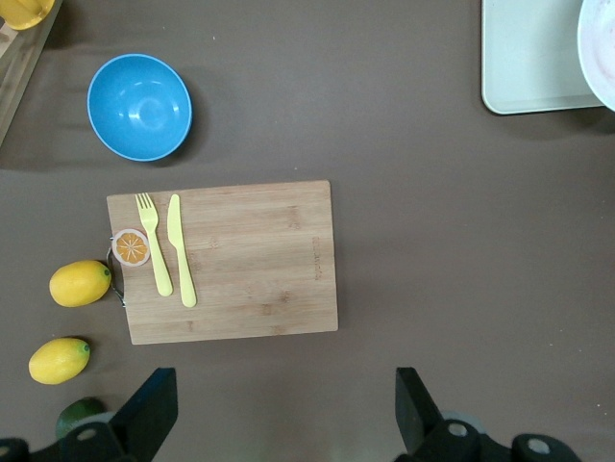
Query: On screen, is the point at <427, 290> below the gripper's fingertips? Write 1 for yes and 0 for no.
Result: 0
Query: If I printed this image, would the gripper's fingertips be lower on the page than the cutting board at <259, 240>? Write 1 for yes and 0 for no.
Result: 1
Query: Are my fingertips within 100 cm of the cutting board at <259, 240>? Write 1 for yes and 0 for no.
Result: 1
